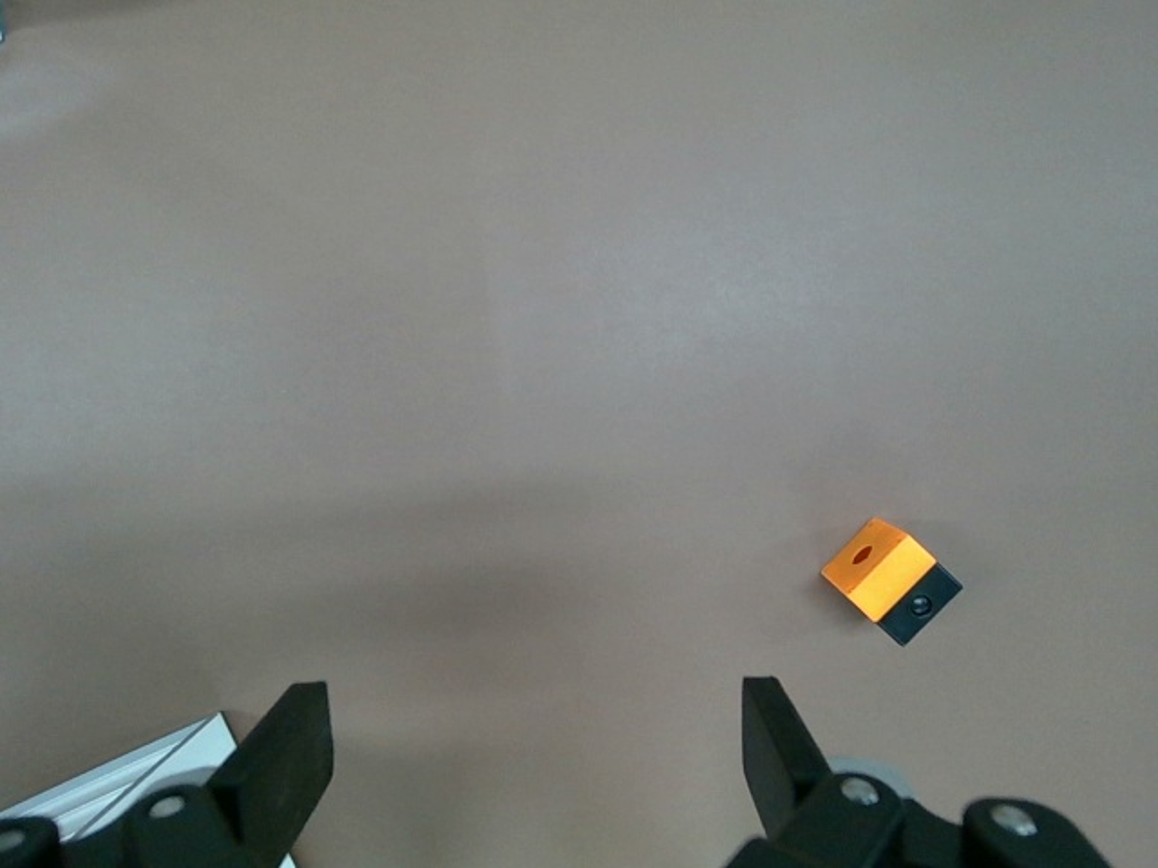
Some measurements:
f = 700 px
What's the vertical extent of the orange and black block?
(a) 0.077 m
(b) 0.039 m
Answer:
a
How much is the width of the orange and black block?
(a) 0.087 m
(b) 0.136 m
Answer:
a
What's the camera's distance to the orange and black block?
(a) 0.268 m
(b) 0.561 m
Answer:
b
